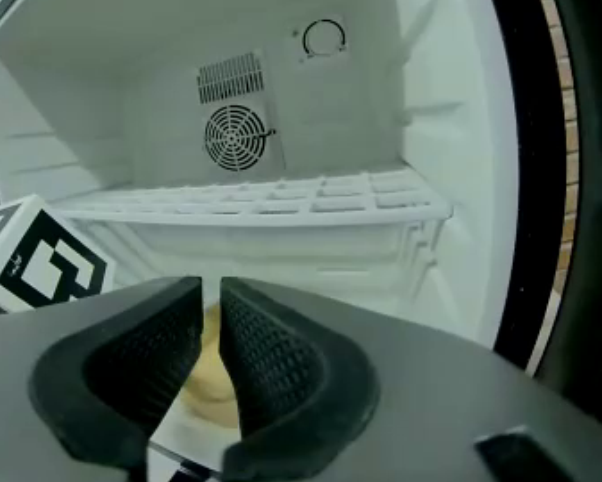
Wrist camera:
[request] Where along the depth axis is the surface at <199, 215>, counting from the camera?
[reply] 16 cm
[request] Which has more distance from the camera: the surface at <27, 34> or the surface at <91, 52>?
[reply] The surface at <91, 52>
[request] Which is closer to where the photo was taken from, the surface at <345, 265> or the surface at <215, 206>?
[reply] The surface at <215, 206>
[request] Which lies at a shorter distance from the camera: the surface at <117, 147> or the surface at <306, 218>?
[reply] The surface at <306, 218>
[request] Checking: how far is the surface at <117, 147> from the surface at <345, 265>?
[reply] 36 cm
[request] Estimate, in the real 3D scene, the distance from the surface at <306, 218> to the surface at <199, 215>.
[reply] 7 cm
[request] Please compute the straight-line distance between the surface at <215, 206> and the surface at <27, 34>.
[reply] 27 cm
